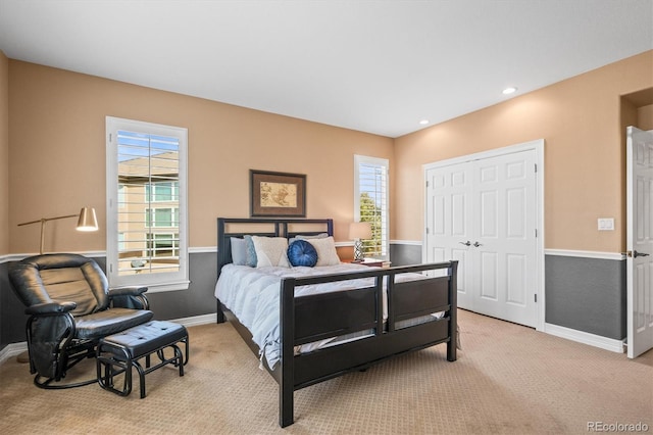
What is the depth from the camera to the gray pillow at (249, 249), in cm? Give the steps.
Edges: (249, 235), (252, 267)
Actual span parallel to the image plane: about 40.4 cm
Span in the image = sqrt((252 - 249)^2 + (267 - 235)^2) = 32 px
Focal length: about 310 px
Depth = focal length * actual span / span in the image = 310 * 40.4 / 32 = 391.4 cm
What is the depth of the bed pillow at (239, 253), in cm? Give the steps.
Edges: (238, 237), (239, 265)
Actual span parallel to the image plane: about 35.6 cm
Span in the image = sqrt((239 - 238)^2 + (265 - 237)^2) = 28 px
Depth = focal length * actual span / span in the image = 310 * 35.6 / 28 = 394.1 cm
